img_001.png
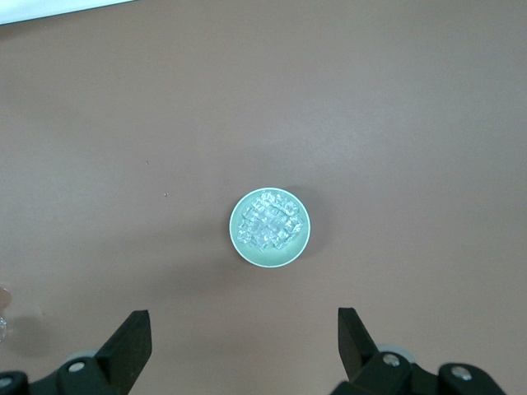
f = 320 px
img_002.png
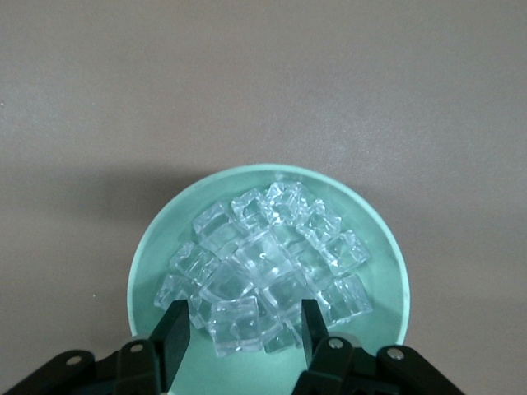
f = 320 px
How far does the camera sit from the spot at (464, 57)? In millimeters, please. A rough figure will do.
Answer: approx. 189 mm
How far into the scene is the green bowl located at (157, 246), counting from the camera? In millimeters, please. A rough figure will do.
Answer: approx. 160 mm
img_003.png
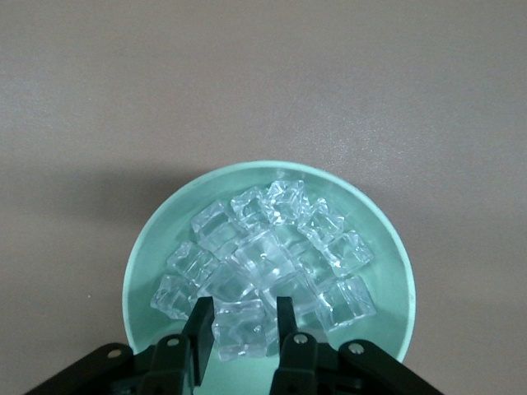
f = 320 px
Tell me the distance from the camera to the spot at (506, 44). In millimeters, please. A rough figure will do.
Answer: approx. 184 mm
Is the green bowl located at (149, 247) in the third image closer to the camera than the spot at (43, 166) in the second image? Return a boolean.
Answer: true
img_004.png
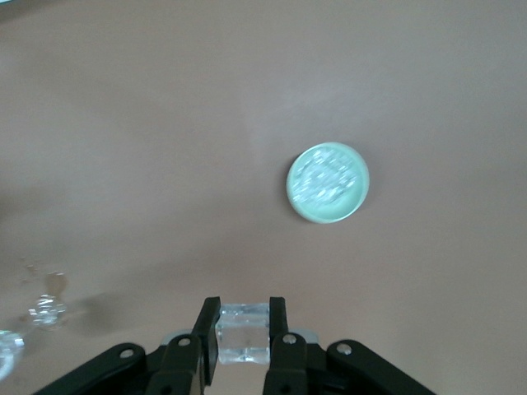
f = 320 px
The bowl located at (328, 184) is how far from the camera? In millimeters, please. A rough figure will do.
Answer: approx. 567 mm
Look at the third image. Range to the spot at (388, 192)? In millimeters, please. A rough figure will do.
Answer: approx. 193 mm
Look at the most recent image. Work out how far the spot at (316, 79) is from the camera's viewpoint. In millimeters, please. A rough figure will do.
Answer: approx. 567 mm
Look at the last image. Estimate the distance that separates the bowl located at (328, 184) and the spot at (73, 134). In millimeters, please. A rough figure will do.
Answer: approx. 475 mm
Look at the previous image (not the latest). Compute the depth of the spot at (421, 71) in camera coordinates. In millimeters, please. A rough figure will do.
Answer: approx. 186 mm
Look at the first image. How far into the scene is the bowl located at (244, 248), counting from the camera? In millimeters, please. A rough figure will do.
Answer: approx. 549 mm
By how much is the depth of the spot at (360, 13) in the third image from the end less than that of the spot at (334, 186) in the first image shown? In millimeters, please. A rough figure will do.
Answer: 381 mm
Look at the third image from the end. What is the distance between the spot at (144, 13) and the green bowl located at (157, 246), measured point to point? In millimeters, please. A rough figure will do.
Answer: approx. 141 mm
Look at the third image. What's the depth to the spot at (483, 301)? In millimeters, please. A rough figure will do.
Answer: approx. 197 mm
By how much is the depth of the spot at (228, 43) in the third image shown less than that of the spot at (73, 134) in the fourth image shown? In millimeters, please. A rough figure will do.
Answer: 395 mm
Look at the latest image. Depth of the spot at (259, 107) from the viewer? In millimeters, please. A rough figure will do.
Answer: approx. 575 mm
